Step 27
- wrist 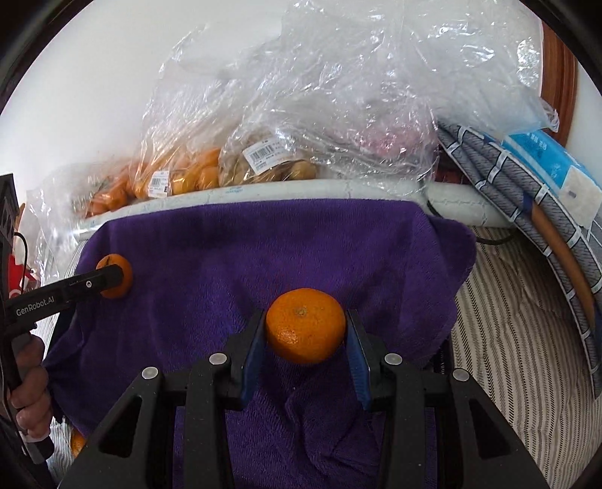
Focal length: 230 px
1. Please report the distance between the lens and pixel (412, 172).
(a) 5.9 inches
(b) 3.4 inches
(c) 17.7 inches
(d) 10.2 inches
a
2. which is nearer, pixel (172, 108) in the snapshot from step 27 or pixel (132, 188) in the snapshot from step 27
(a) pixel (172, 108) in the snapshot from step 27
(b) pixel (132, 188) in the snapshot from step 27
a
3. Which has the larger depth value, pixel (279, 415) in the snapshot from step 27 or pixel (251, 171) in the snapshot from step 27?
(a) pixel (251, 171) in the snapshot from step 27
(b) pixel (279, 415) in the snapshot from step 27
a
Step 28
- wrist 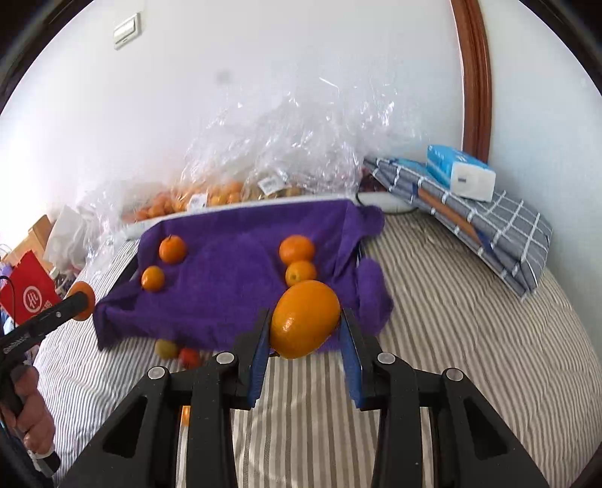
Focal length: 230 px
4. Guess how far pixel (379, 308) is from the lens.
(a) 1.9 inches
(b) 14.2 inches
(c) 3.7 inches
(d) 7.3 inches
d
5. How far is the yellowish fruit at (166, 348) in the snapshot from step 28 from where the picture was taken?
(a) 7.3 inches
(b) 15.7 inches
a
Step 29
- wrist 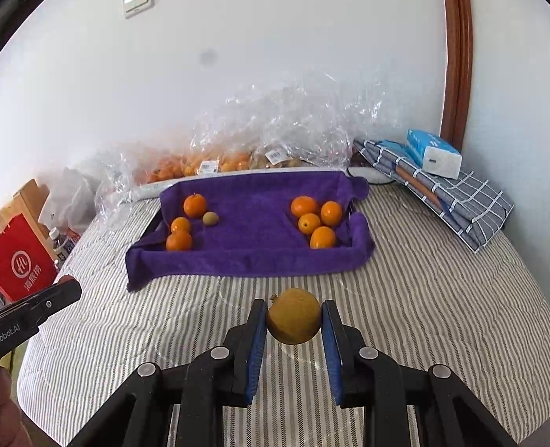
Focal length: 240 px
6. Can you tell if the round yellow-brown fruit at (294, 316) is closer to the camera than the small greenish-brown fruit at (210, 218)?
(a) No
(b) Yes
b
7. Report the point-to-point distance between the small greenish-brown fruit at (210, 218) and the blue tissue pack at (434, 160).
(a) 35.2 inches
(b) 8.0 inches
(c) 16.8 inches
c
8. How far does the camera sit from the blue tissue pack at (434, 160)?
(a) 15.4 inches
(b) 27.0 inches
a
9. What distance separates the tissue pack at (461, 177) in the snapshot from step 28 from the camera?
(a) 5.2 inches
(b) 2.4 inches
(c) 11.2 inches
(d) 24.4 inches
c
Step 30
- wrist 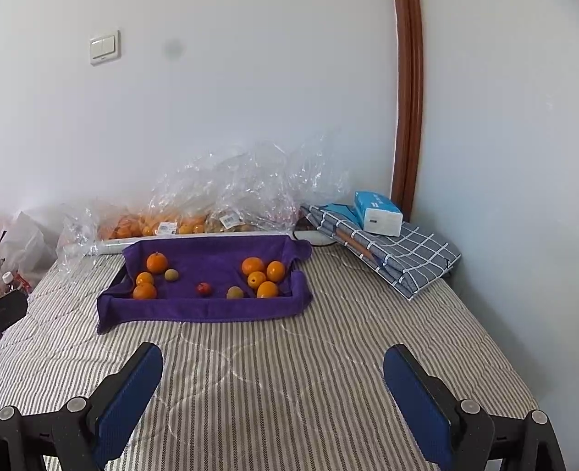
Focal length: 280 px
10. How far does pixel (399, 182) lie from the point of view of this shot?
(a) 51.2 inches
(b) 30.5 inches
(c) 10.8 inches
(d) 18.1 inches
b
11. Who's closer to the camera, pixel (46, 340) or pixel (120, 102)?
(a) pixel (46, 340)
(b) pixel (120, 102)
a
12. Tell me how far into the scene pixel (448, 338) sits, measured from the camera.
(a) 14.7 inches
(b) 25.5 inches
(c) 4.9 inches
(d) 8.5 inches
a
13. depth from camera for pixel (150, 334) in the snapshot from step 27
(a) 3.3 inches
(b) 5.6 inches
b
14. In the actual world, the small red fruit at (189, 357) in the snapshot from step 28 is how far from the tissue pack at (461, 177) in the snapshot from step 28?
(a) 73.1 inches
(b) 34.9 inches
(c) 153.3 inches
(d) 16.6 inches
d
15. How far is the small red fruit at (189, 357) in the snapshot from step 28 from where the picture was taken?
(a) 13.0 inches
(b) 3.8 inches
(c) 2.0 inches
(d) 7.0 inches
d
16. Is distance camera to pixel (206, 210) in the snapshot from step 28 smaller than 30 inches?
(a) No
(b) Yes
b
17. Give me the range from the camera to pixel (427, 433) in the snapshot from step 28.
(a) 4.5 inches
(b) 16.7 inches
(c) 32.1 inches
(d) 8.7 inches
a
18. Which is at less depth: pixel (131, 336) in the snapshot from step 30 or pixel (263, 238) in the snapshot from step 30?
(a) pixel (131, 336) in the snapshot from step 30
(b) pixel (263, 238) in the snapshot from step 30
a
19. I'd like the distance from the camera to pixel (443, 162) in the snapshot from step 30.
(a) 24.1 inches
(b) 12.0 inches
a
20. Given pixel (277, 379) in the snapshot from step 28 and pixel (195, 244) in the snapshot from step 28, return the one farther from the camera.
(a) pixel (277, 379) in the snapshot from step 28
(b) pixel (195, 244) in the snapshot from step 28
b
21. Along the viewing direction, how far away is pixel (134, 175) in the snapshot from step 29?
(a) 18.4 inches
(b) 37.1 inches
a
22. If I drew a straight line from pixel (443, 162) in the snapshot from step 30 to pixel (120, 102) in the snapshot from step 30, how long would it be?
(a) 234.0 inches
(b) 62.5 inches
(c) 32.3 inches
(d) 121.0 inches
c
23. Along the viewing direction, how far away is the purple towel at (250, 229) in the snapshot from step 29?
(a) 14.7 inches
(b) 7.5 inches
a
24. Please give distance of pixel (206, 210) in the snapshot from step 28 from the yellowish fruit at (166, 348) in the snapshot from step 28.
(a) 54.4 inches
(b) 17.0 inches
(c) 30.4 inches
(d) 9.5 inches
d
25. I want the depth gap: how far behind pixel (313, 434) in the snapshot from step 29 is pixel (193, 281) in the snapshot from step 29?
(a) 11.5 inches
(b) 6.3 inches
b
